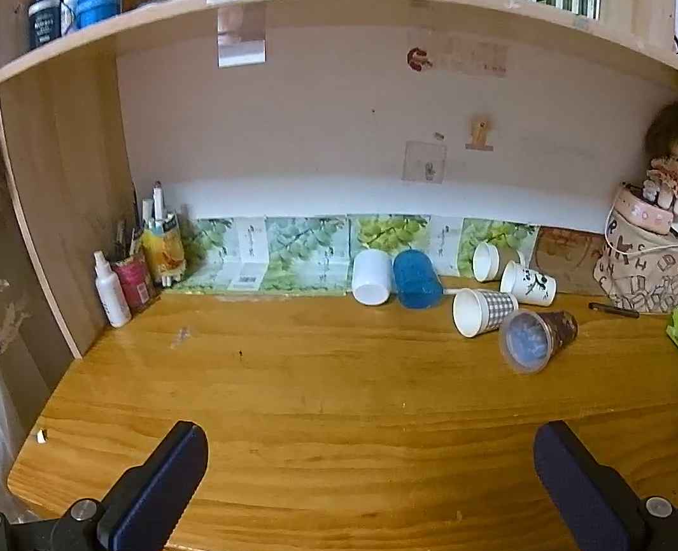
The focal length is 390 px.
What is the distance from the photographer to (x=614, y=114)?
0.548 m

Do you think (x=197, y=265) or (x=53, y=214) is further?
(x=197, y=265)

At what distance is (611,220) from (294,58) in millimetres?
652

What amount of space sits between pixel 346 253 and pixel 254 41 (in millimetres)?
421

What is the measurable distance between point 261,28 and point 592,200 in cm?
67.1

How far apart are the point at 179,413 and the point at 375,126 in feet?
1.710

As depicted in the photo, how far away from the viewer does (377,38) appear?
53.9 cm

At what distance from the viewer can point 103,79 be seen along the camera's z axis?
52.6 centimetres

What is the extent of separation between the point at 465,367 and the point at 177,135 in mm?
612

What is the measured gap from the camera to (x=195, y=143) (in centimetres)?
64.2

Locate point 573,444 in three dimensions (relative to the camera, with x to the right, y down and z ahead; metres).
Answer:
(0.060, 0.042, 0.080)

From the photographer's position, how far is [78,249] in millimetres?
522

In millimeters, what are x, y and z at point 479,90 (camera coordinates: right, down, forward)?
(224, -311, 568)

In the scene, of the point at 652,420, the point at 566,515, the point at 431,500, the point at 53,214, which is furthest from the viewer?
the point at 53,214

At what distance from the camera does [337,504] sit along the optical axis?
0.342 m

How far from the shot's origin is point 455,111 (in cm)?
59.2

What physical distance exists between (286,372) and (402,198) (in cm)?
36.2

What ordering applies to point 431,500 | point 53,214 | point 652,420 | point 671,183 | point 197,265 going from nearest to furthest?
point 431,500, point 652,420, point 53,214, point 671,183, point 197,265

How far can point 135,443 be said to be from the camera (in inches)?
15.76

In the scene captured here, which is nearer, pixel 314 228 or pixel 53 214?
pixel 53 214

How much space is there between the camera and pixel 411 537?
0.307 metres

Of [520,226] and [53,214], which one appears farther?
[520,226]

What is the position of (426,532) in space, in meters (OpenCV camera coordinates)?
(0.081, 0.245, 0.309)
